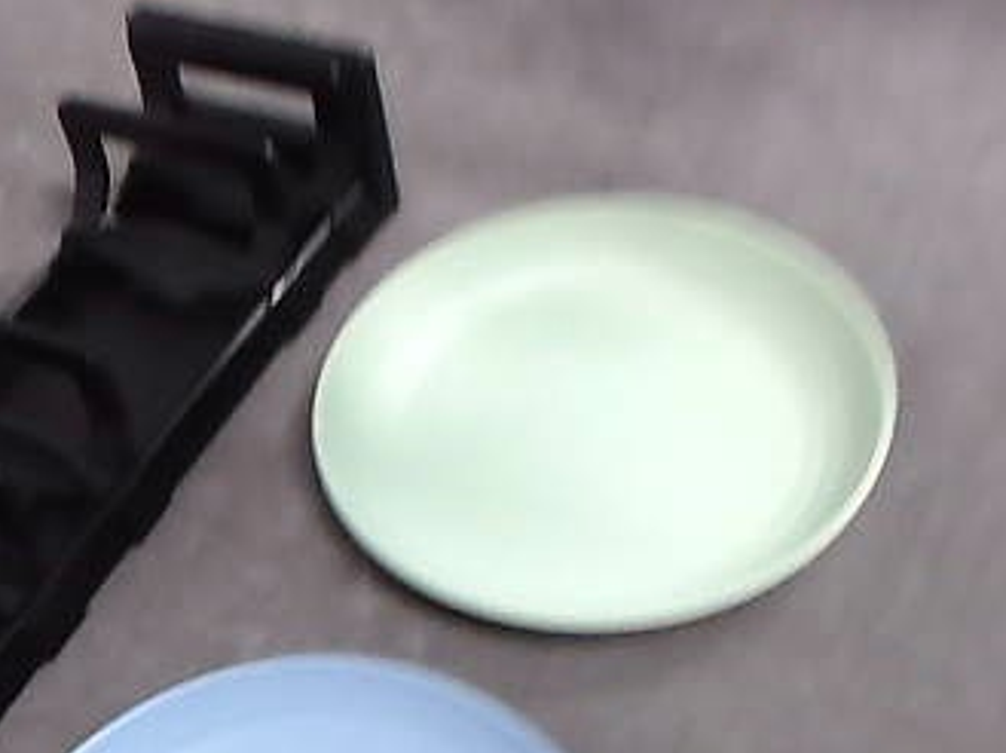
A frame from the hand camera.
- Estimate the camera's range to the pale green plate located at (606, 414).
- It's roughly 51.1 cm from the lens.
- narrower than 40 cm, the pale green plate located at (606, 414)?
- Yes.
